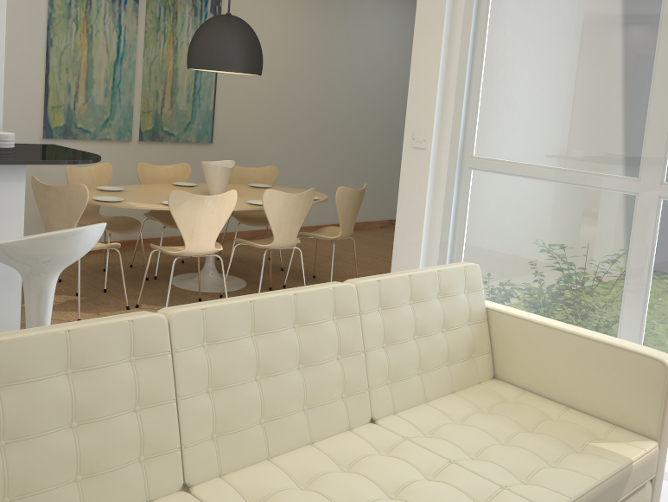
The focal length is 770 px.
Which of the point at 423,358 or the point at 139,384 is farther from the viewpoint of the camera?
the point at 423,358

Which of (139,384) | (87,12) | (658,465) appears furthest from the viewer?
(87,12)

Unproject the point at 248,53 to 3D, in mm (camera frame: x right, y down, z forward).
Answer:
(-655, -1510, 5778)

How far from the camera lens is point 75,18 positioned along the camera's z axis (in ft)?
21.1

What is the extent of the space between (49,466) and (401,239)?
12.2 feet

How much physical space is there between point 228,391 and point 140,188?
4.15 metres

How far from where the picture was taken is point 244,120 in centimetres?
791

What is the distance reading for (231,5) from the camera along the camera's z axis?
24.6 feet

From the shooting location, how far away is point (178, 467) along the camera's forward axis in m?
2.21

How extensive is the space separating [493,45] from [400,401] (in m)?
2.91

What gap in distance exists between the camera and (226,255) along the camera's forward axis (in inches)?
291

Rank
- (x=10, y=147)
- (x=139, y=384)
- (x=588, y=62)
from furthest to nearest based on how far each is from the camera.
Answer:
1. (x=588, y=62)
2. (x=10, y=147)
3. (x=139, y=384)

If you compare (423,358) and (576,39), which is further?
(576,39)

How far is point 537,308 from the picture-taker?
192 inches

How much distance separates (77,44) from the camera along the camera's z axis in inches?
255

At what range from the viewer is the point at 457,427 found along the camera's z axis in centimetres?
279

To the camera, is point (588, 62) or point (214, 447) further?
point (588, 62)

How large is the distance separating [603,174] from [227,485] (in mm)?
3122

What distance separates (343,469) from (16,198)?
6.03ft

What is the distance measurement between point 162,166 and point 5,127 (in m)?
1.28

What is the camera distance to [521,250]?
4915 millimetres

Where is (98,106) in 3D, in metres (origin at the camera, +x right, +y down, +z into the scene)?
(-2.07, -1.28, 6.73)

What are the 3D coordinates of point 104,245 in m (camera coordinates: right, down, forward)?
(-1.52, -0.04, 5.13)
